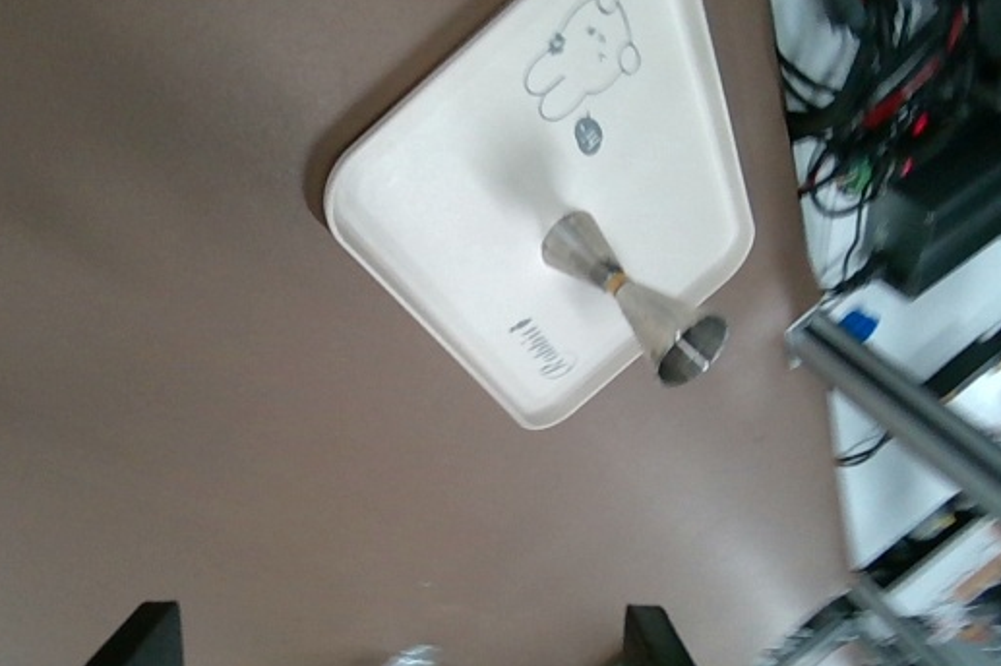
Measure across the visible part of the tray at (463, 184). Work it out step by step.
Real size ≈ 22.1 cm
Edges: (418, 320), (713, 57)
Apparent size = sqrt((713 - 418)^2 + (320 - 57)^2) = 395 px
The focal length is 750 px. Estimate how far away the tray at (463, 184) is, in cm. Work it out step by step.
Distance from the camera = focal length * real size / apparent size = 750 * 22.1 / 395 = 42.0 cm
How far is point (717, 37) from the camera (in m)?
0.421
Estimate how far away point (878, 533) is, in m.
1.502
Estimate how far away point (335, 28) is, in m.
0.313
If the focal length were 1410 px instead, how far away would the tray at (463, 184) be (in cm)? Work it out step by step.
Distance from the camera = focal length * real size / apparent size = 1410 * 22.1 / 395 = 78.9 cm
